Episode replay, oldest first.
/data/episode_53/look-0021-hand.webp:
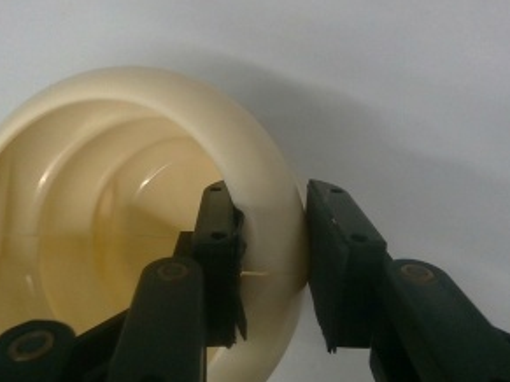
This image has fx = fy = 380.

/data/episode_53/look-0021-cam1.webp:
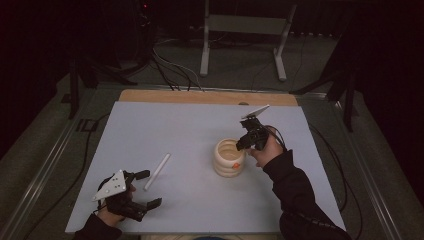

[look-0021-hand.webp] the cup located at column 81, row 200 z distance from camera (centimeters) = 12.0
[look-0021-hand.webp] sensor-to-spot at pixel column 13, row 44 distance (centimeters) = 21.0
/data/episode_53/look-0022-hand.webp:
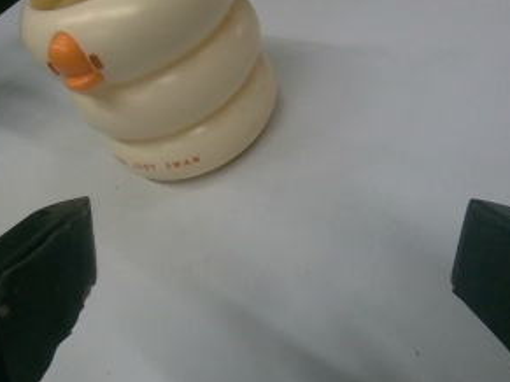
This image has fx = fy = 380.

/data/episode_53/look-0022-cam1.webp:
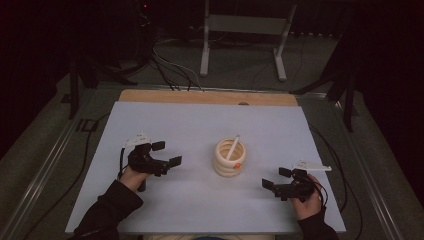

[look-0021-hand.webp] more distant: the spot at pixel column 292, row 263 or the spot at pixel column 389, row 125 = spot at pixel column 389, row 125
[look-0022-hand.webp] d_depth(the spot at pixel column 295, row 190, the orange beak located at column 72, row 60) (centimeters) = 4.6
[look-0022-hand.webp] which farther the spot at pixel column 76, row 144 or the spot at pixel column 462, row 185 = spot at pixel column 76, row 144
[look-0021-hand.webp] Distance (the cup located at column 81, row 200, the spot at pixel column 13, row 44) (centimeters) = 15.0
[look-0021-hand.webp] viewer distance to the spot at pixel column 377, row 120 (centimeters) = 18.1
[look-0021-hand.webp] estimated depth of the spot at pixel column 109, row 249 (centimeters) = 13.6
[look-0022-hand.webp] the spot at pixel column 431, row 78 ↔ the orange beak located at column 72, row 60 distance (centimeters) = 17.0
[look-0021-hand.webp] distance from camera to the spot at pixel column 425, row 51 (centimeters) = 18.0
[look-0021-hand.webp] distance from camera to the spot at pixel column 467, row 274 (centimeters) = 17.3
